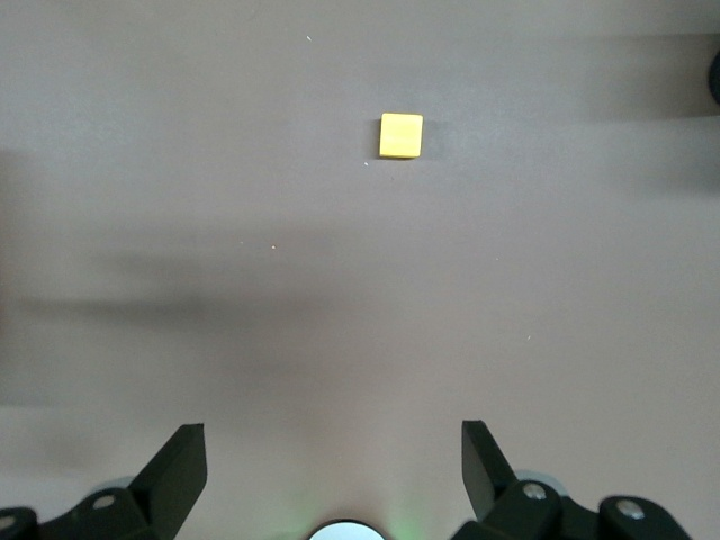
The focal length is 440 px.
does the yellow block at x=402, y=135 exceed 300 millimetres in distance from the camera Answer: yes
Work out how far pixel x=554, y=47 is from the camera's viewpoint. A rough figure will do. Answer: Somewhere near 546 millimetres.
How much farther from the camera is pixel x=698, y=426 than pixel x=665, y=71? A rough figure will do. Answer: Around 104 millimetres, I think.
